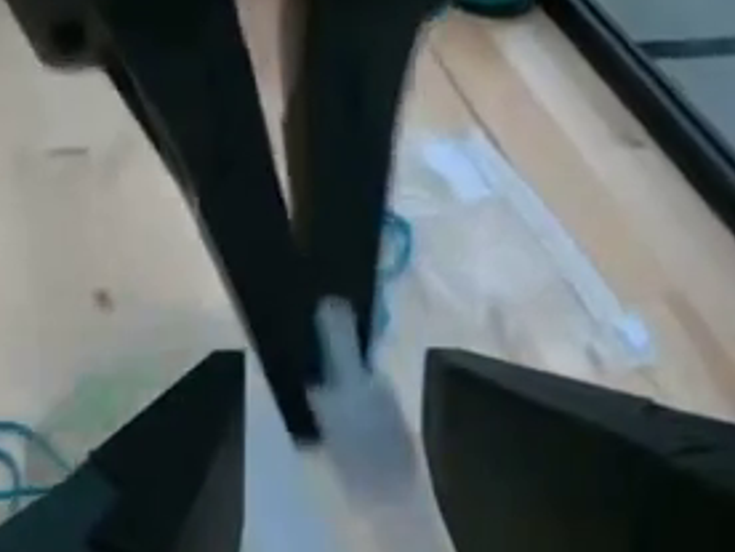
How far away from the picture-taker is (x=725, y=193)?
47.1 cm

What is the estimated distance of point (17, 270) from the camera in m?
0.35

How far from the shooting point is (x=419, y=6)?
111 mm

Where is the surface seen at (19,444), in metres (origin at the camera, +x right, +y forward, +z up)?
(-0.126, 0.300, -0.061)

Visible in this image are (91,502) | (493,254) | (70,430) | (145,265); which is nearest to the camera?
(91,502)

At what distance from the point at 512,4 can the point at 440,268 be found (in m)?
0.24

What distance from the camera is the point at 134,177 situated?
1.316 ft

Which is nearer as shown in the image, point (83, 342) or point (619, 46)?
point (83, 342)

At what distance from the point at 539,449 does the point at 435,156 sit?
1.270 feet

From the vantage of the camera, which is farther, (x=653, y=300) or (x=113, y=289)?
(x=653, y=300)

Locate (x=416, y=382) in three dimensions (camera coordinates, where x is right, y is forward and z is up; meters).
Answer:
(0.018, 0.359, -0.043)

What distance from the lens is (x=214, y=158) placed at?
0.11m

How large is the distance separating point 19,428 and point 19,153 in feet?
0.50

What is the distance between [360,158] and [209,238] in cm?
2.2

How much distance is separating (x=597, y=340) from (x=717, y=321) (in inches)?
2.56

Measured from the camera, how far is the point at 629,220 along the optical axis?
1.501ft

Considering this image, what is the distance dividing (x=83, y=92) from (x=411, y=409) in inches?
9.36

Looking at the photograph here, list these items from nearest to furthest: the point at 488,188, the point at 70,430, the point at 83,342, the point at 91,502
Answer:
the point at 91,502 → the point at 70,430 → the point at 83,342 → the point at 488,188

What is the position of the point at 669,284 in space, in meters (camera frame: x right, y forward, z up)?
(0.141, 0.432, -0.003)

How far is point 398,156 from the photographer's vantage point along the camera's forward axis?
1.485ft

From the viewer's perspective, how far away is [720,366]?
403 mm

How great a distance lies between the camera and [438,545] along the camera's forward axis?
31.4 cm

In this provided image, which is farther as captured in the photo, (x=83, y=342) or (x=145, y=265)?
(x=145, y=265)
